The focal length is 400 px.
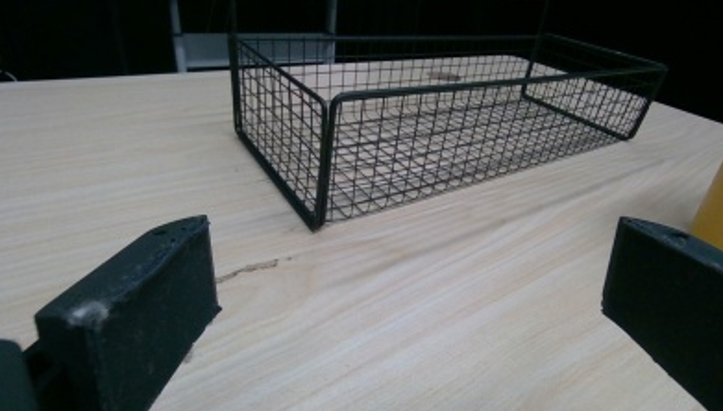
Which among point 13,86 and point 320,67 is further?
point 320,67

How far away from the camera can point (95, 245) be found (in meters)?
0.209

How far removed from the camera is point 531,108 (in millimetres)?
460

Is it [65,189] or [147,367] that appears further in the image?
[65,189]

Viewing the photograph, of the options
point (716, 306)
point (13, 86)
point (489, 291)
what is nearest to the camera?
point (716, 306)

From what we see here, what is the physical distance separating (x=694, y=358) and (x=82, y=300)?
3.63 inches

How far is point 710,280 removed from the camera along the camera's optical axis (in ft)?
0.198

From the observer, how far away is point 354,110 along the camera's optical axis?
403 mm

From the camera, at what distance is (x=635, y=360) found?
6.96 inches

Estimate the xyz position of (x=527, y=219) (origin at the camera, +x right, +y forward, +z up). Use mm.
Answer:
(112, 265, -9)

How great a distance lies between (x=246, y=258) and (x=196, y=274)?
138 millimetres

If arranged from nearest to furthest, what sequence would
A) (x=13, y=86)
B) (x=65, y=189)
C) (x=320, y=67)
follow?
(x=65, y=189) < (x=13, y=86) < (x=320, y=67)

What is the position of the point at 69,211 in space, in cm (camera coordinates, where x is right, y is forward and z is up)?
(-16.4, 22.9, -0.4)

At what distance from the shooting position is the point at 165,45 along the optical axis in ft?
3.712

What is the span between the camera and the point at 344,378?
15.9 cm

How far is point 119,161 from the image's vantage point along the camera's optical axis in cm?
27.9

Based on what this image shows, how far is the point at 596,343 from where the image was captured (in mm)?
183

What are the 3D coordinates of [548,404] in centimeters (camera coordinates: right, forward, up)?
(7.4, 15.6, -7.9)

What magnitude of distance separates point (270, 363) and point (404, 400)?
0.178 feet

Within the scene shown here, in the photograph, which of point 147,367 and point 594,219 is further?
point 594,219

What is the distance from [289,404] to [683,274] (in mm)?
131

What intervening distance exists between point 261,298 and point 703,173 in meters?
0.404

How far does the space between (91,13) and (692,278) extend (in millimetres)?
1285
